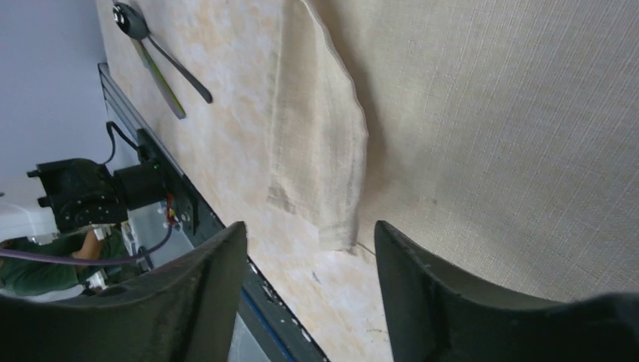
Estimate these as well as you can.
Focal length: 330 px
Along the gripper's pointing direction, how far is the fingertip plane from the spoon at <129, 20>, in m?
0.311 m.
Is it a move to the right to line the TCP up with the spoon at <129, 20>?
No.
